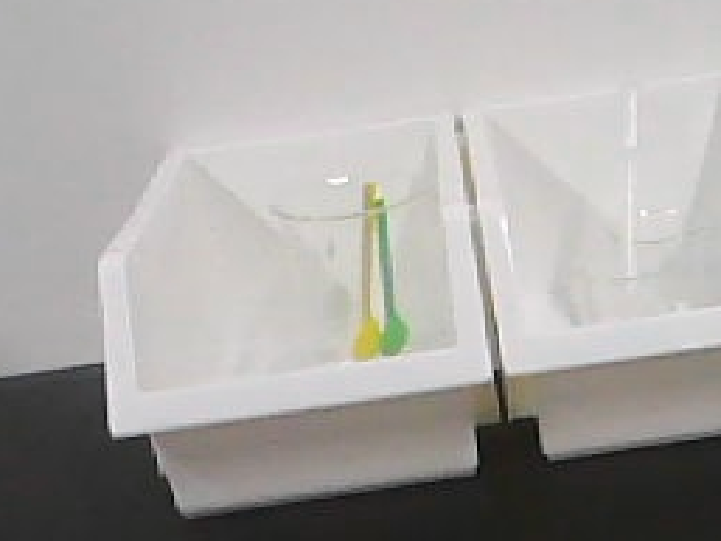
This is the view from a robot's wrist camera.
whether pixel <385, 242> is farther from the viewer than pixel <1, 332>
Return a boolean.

false

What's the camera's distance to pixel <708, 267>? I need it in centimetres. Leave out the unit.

71.3

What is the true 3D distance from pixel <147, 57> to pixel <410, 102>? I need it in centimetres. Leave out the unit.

13.9

